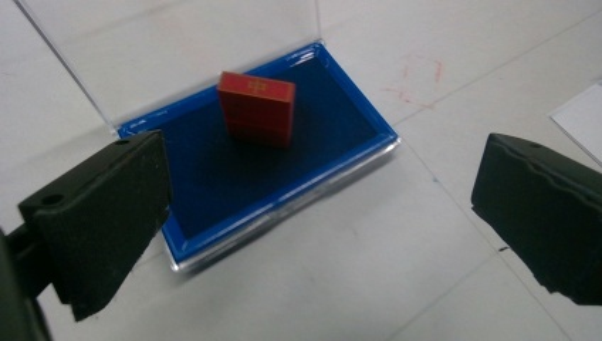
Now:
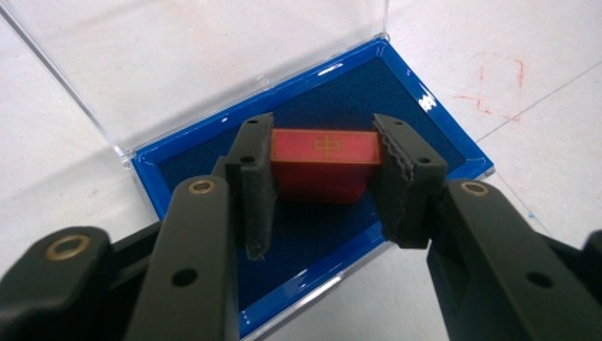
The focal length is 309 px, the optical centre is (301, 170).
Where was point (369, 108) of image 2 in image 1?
[307, 95]
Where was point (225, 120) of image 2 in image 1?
[193, 102]
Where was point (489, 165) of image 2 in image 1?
[394, 137]
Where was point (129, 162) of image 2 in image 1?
[116, 133]
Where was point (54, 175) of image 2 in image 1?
[60, 145]
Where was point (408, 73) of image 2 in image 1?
[337, 68]
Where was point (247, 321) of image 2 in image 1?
[196, 243]
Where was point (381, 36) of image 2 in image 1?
[318, 41]
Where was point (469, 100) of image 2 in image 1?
[393, 92]
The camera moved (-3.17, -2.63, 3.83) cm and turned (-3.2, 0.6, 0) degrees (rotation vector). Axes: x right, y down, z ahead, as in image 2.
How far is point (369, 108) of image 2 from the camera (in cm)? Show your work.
Same point in image 1: (307, 95)
Lens distortion: small
Without the rotation = (307, 95) rotated by (3.2, -0.6, 0) degrees = (304, 76)
Parallax in x = 304 - 369 = -65 px
Pixels from centre = 304 - 301 = 3 px
Depth = (focal length × move right - pixels from centre × move ahead) / parallax = (309 × (-3.17) - 3 × 3.83) / (-65) = (-979.53 - 11.49) / (-65) = -991.02 / (-65) = 15.2 cm
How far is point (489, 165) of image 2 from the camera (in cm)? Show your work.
Same point in image 1: (394, 137)
Lens distortion: small
Without the rotation = (394, 137) rotated by (3.2, -0.6, 0) degrees = (391, 120)
Parallax in x = 391 - 489 = -98 px
Pixels from centre = 391 - 301 = 90 px
Depth = (focal length × move right - pixels from centre × move ahead) / parallax = (309 × (-3.17) - 90 × 3.83) / (-98) = (-979.53 - 344.7) / (-98) = -1324.23 / (-98) = 13.5 cm
